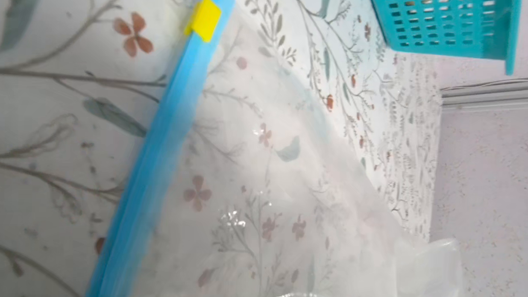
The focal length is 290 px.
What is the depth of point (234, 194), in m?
0.14
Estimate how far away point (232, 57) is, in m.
0.14
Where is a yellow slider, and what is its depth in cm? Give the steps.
Pixel: (204, 21)
Edges: (197, 34), (213, 1)
Size in pixels = √((213 - 197)² + (34 - 1)²) = 37 px
True size ≈ 1.6 cm
Distance = focal length × true size / size in pixels = 290 × 1.6 / 37 = 12.5 cm
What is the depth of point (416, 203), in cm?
49.1
